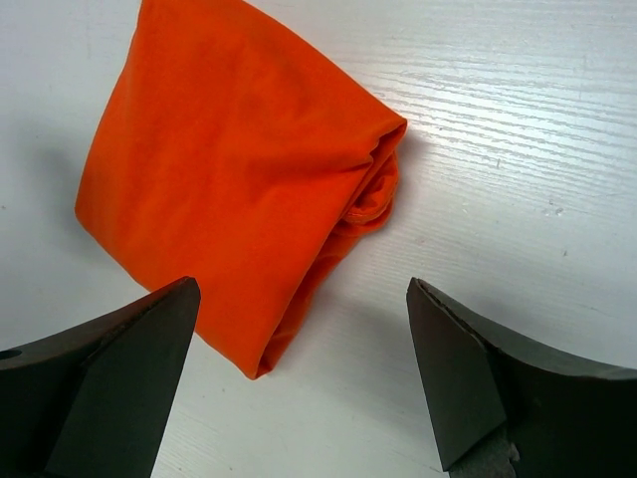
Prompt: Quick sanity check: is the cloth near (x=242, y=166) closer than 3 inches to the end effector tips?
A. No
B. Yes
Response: A. No

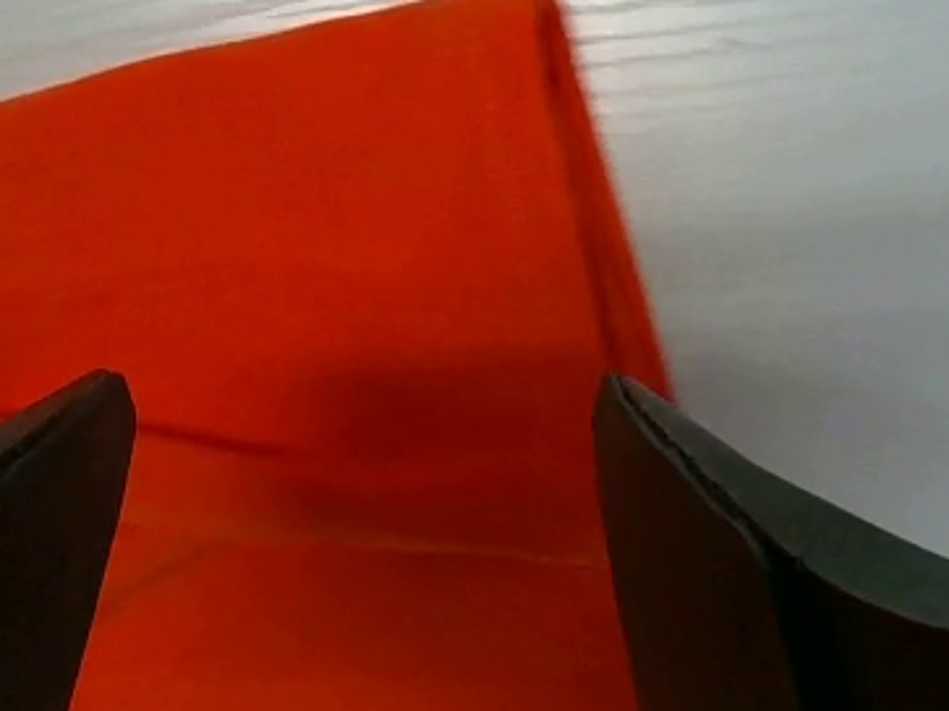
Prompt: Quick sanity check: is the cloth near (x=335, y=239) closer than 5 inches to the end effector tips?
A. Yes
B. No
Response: A. Yes

